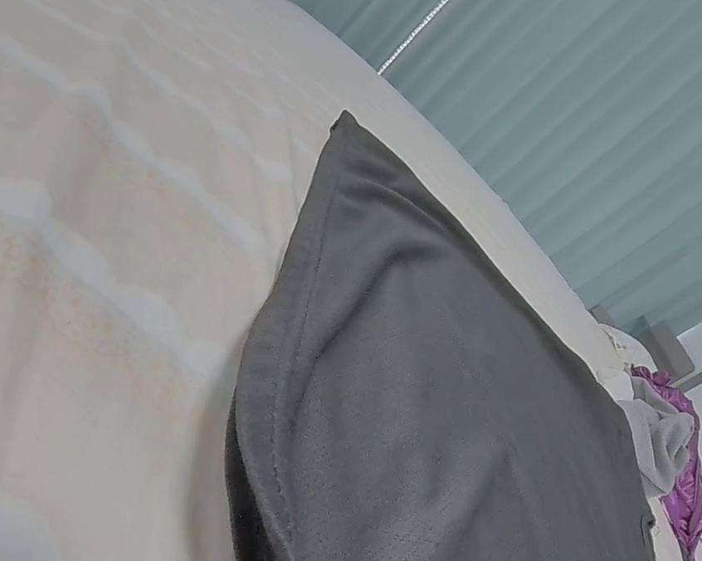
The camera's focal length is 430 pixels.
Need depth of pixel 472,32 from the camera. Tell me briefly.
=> From where the picture was taken, pixel 472,32 is about 149.3 centimeters away.
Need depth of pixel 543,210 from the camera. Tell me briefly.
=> From where the picture was taken, pixel 543,210 is about 173.2 centimeters away.
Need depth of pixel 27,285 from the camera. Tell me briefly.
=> From where the picture was taken, pixel 27,285 is about 9.8 centimeters away.
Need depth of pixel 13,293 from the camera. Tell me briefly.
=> From where the picture was taken, pixel 13,293 is about 9.3 centimeters away.
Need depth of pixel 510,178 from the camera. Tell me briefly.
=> From where the picture was taken, pixel 510,178 is about 169.4 centimeters away.
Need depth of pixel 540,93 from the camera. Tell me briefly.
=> From where the picture was taken, pixel 540,93 is about 154.5 centimeters away.
